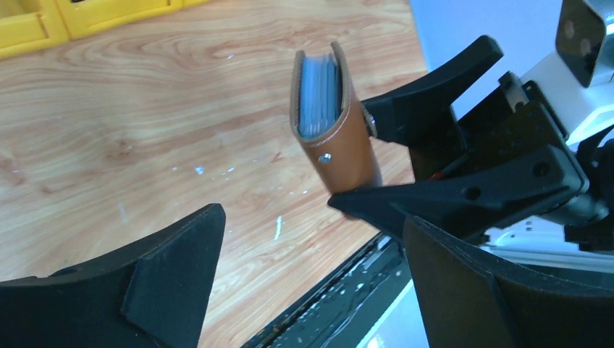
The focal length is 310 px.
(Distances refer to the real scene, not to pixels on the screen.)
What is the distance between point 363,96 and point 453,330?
1.773 ft

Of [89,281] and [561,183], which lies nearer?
[89,281]

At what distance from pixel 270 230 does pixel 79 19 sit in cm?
30.6

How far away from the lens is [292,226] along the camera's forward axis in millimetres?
460

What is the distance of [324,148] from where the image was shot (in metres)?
0.160

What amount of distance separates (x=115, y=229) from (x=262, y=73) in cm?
27.3

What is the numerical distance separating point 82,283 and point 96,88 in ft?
1.053

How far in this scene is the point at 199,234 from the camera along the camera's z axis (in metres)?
0.125

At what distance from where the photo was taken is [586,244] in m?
0.254

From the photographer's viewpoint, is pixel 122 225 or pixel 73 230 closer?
pixel 73 230

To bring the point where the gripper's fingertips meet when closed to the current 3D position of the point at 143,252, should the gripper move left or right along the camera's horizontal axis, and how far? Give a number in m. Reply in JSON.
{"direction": "left", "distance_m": 0.049}

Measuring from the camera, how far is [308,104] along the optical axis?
0.528 ft

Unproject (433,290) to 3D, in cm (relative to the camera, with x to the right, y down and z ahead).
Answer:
(4.2, 4.0, 10.9)

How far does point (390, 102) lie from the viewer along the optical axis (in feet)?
0.740

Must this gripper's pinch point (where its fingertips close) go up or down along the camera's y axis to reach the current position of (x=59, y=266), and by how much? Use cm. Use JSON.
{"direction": "down", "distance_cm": 6.3}

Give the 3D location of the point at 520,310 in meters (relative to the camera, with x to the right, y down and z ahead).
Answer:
(0.043, 0.027, 0.064)

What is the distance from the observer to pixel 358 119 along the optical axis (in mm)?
169

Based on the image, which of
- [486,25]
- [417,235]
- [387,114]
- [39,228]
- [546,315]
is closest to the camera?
[546,315]

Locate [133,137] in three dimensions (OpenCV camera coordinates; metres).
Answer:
(-0.192, -0.043, 0.332)

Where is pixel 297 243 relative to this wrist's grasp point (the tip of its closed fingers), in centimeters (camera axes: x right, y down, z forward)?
(-2.1, 8.0, 31.4)

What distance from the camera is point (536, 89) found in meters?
0.190

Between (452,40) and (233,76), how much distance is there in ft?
2.050

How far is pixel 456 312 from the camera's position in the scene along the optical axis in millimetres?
92

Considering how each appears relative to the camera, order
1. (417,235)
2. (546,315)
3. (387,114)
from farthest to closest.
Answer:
1. (387,114)
2. (417,235)
3. (546,315)

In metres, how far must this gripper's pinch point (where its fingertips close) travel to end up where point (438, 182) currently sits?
0.078

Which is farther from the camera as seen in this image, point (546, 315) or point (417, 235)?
point (417, 235)

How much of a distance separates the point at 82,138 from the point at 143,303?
11.49 inches
